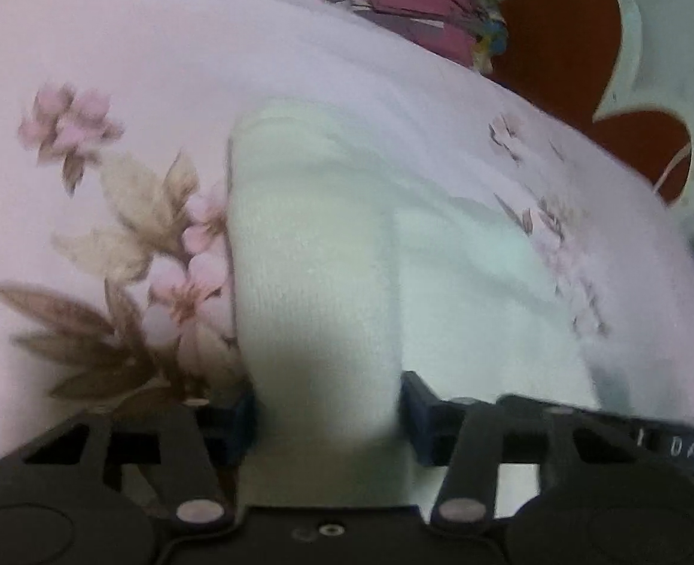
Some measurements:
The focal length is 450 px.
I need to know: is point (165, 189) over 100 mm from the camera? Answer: Yes.
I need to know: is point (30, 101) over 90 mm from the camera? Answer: Yes.
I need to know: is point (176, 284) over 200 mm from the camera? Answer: No.
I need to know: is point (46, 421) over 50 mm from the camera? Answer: Yes.
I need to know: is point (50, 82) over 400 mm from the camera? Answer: No.
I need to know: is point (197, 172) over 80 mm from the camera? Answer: Yes.
